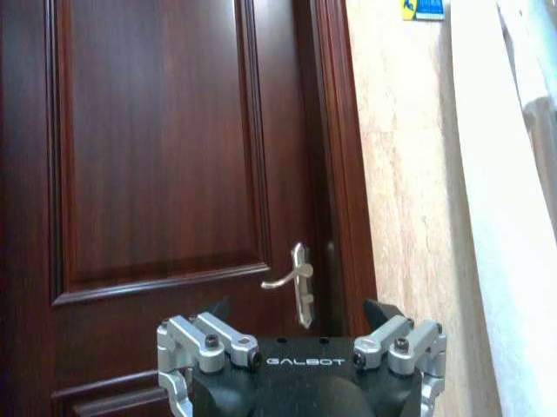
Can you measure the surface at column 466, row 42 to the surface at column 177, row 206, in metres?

Approximately 0.755 m.

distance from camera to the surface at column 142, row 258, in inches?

Approximately 23.2 in.

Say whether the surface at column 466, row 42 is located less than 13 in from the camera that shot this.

No.

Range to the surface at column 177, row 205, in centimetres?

Approximately 61.5 cm.

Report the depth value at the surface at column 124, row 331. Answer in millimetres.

Approximately 564 mm.

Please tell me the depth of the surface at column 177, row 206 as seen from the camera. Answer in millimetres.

Approximately 615 mm.

